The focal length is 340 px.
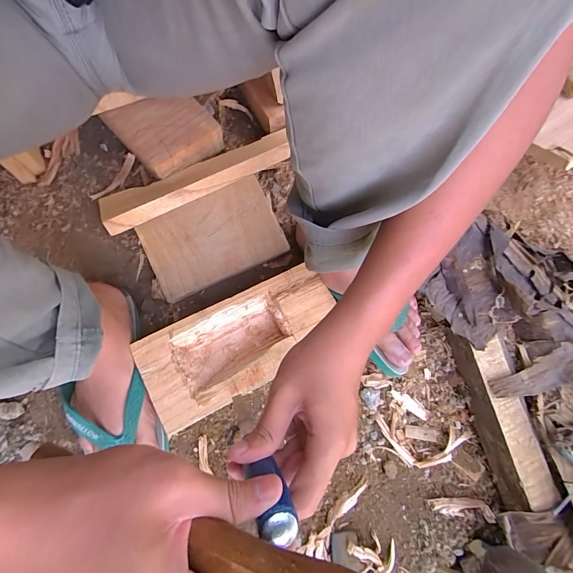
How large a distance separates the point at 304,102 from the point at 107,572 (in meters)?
0.235

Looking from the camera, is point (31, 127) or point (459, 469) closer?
point (31, 127)

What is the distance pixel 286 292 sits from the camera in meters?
0.454

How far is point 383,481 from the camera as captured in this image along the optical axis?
47.8 cm

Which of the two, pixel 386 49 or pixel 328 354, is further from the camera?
pixel 328 354

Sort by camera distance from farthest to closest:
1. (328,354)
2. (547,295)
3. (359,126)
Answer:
(547,295), (328,354), (359,126)

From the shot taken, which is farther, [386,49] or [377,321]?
[377,321]

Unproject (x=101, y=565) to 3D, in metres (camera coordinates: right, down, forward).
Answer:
(-0.077, 0.117, 0.142)

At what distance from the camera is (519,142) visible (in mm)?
239

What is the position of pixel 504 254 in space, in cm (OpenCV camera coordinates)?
(30.3, -4.5, 47.1)

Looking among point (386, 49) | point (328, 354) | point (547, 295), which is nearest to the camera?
point (386, 49)

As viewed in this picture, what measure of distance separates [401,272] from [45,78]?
1.072 ft

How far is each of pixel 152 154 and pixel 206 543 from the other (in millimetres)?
475

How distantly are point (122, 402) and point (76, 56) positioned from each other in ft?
1.153

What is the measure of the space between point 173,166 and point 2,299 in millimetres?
328

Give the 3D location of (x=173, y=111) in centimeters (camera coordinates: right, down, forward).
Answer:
(-16.7, -25.9, 50.2)

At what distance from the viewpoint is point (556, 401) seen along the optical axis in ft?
1.442

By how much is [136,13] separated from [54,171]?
359mm

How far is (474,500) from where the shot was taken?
48.1 cm

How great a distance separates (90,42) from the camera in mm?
299

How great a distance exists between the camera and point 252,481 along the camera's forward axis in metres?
0.193

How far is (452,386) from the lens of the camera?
48.4 cm

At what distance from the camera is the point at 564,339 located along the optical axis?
0.455 metres
